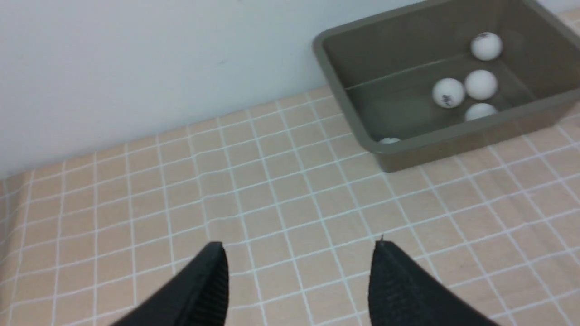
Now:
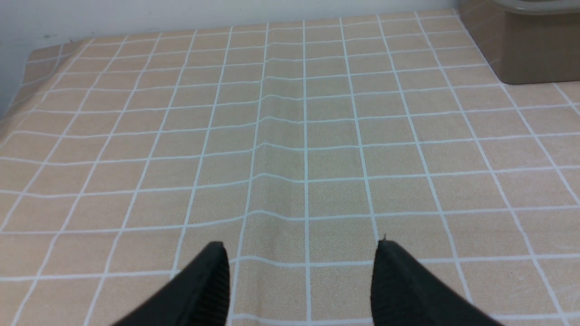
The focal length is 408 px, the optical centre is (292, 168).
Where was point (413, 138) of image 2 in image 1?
[327, 243]
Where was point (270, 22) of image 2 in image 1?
[191, 124]
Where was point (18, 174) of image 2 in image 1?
out of view
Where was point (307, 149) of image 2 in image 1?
[252, 272]
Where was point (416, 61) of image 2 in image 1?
[318, 156]
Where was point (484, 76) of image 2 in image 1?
[369, 166]
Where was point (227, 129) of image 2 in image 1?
[186, 262]
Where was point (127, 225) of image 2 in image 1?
out of view
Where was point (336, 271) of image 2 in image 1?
out of view
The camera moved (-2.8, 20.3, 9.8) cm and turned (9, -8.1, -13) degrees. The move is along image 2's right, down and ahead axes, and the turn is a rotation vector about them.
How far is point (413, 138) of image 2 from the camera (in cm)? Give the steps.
In image 1: (327, 243)
Lens distortion: small
Corrected for the turn = (327, 243) rotated by (-9, 8.1, 13) degrees = (362, 327)
Disparity in y = 327 − 138 = 189 px
Pixels from centre = 327 − 168 = 159 px
Depth = (focal length × move down − pixels from centre × move ahead) ÷ disparity = (408 × 20.3 − 159 × 9.8) ÷ 189 = (8282.4 − 1558.2) ÷ 189 = 6724.2 ÷ 189 = 35.6 cm
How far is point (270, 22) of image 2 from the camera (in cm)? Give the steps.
In image 1: (191, 124)
Lens distortion: small
Corrected for the turn = (191, 124) rotated by (-9, 8.1, 13) degrees = (256, 174)
Disparity in y = 174 − 22 = 152 px
Pixels from centre = 174 − 168 = 6 px
Depth = (focal length × move down − pixels from centre × move ahead) ÷ disparity = (408 × 20.3 − 6 × 9.8) ÷ 152 = (8282.4 − 58.8) ÷ 152 = 8223.6 ÷ 152 = 54.1 cm
